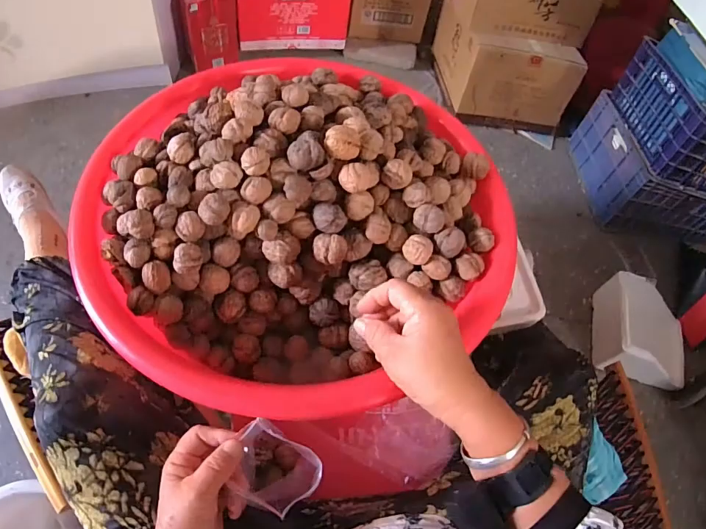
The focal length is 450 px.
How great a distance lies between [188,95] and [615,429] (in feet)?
2.73

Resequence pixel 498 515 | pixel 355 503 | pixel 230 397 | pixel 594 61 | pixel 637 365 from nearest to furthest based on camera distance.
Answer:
pixel 498 515, pixel 230 397, pixel 355 503, pixel 637 365, pixel 594 61

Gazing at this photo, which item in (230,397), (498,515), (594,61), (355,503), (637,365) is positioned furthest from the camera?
(594,61)

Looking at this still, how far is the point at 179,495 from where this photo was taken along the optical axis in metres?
0.33

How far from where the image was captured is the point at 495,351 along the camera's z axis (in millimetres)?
753

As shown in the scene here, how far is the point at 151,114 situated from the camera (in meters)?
0.55

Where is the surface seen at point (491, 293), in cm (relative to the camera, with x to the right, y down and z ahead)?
(15.2, 2.9, 48.1)

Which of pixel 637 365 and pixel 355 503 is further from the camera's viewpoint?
pixel 637 365

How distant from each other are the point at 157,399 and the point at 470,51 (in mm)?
1134

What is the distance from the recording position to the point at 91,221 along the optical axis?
1.503 ft

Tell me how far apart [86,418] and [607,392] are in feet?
2.45

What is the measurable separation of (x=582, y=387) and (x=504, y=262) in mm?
224

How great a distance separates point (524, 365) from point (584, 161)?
963 mm

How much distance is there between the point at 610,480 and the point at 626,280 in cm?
57.7

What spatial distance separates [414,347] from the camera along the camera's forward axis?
0.36 metres

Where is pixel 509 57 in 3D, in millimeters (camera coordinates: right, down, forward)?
(423, -568, 1084)

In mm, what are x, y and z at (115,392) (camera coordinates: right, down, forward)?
(-254, 132, 422)

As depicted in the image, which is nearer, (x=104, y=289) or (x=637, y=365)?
(x=104, y=289)

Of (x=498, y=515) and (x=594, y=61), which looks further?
(x=594, y=61)

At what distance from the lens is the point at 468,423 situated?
1.104 feet

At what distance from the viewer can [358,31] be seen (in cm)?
133.8

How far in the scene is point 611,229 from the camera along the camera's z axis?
117.4 cm

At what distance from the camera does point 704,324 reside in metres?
0.99
